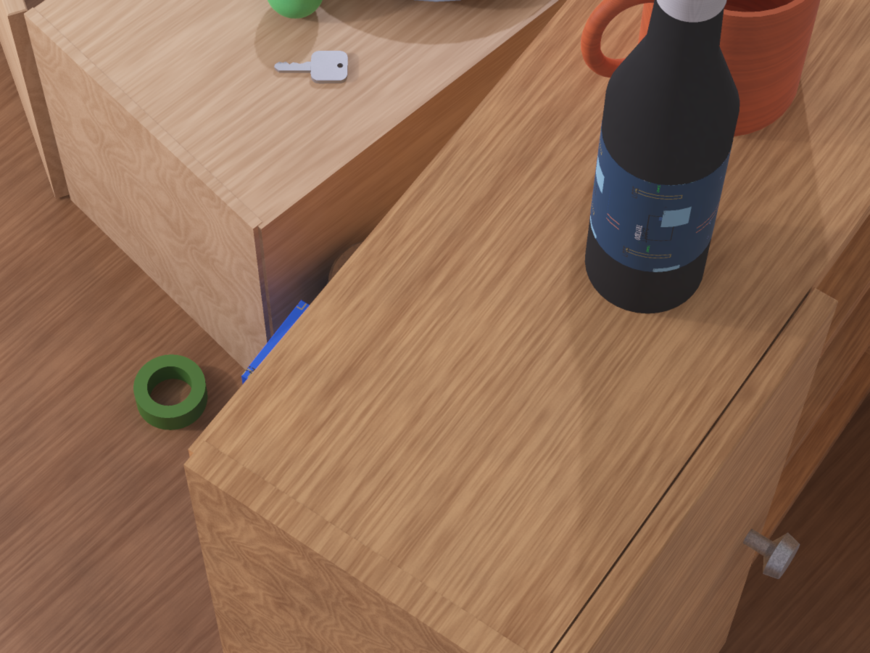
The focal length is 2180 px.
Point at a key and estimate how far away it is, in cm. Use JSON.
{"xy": [320, 67], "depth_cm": 143.6}
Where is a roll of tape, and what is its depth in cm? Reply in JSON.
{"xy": [164, 372], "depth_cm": 157.2}
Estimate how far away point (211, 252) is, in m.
1.473
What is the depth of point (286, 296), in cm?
146.9
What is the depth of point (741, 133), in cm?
112.9
